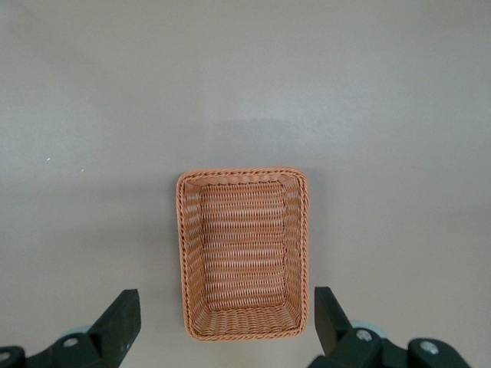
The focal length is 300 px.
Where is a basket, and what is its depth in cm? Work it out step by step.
Location: (242, 218)
Opposite edges: (241, 169), (247, 338)
Size in pixels = sqrt((247 - 241)^2 + (338 - 169)^2) = 169 px
Physical size: about 33.4 cm
Depth = focal length * physical size / size in pixels = 300 * 33.4 / 169 = 59.3 cm
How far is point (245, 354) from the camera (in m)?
0.652
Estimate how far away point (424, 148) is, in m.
0.602
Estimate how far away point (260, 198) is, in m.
0.605
